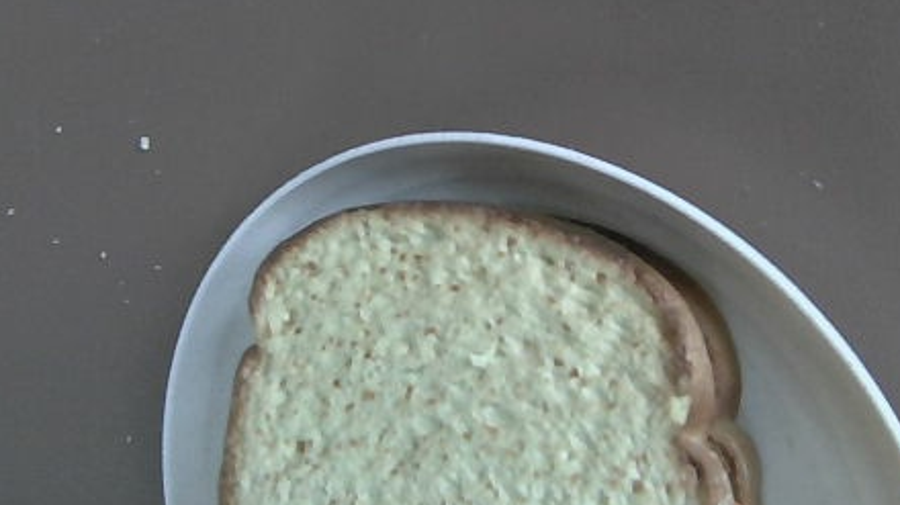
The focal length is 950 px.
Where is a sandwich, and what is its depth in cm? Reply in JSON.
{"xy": [493, 471], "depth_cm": 18.5}
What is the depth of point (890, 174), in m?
0.19
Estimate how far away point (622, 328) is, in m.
0.18
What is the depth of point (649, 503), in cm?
17.4
